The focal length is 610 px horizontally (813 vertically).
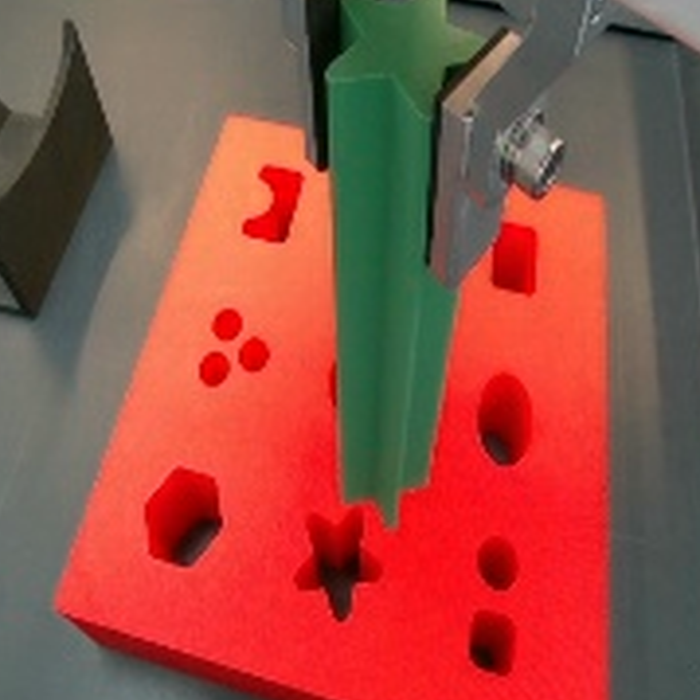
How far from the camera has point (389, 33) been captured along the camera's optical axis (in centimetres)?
13.3

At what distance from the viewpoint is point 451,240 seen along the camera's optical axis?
132 millimetres

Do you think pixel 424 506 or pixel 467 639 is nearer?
pixel 467 639

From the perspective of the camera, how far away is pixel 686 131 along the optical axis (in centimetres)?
43.4

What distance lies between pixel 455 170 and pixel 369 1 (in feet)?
0.14

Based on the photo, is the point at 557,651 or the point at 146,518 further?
the point at 146,518

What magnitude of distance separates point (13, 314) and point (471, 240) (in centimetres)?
33.5

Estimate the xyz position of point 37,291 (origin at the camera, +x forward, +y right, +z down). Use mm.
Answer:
(372, -190, -27)

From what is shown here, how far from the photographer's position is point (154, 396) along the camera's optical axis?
0.30m

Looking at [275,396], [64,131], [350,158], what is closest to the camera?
[350,158]

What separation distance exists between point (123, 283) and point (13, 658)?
16.7cm

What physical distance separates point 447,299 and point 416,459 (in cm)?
6.7

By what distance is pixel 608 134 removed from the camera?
432 millimetres

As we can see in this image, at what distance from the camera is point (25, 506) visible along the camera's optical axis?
0.33 meters

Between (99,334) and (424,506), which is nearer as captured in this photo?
(424,506)

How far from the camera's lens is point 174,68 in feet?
1.51

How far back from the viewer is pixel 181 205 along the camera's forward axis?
408 millimetres

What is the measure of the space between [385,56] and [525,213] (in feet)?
0.75

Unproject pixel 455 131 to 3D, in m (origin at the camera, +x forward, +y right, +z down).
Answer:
(0.115, 0.020, -0.031)

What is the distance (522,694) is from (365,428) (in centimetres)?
11.2

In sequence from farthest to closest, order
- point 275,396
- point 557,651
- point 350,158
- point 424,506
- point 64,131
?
point 64,131
point 275,396
point 424,506
point 557,651
point 350,158

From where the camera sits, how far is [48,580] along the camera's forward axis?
313 mm

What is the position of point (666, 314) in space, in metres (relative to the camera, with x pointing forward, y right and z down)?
(0.372, 0.197, -0.016)
